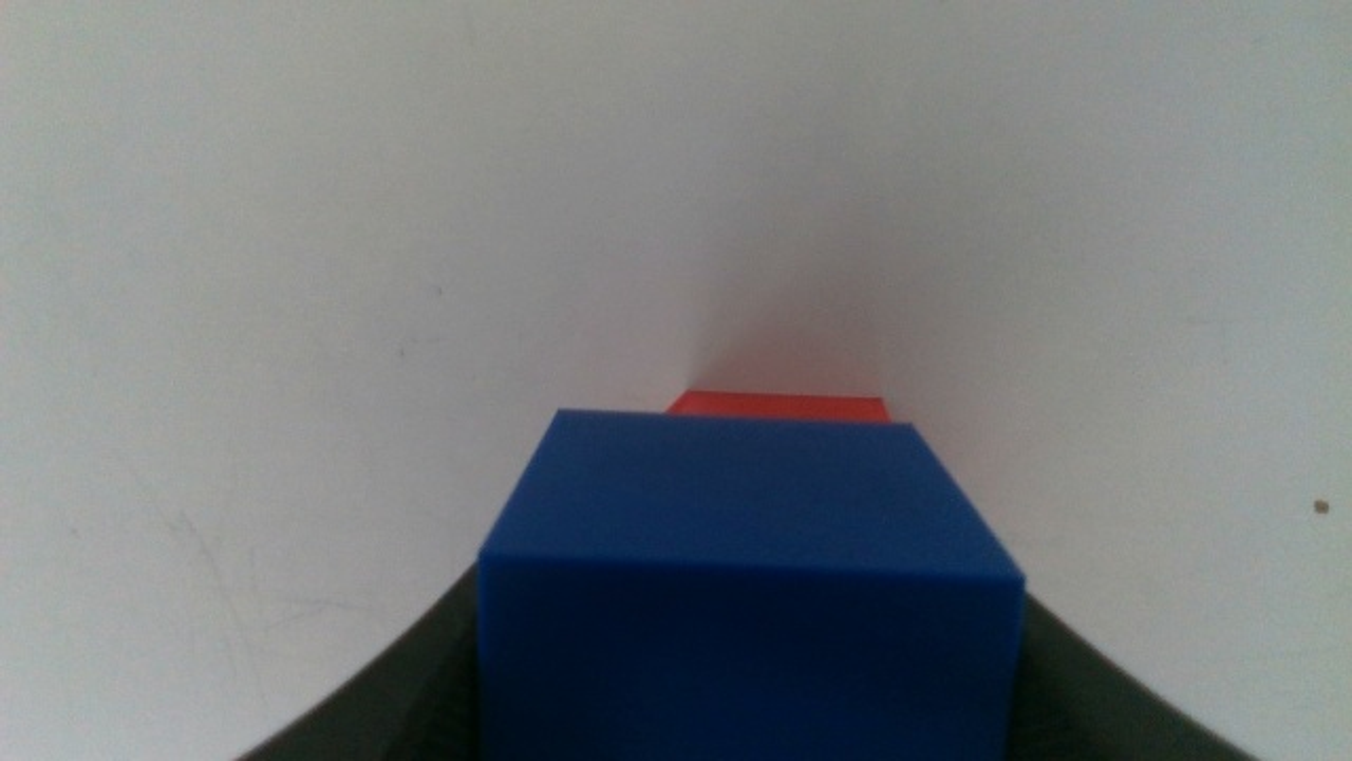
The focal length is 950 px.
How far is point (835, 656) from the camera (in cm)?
10.0
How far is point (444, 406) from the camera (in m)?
0.24
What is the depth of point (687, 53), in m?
0.22
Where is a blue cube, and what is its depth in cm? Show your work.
Location: (753, 592)
Edges: (478, 585), (1023, 585)
Size in pixels = 1023 - 478 = 545 px
Actual size ≈ 5.6 cm
Distance = focal length · actual size / size in pixels = 950 · 5.6 / 545 = 9.8 cm
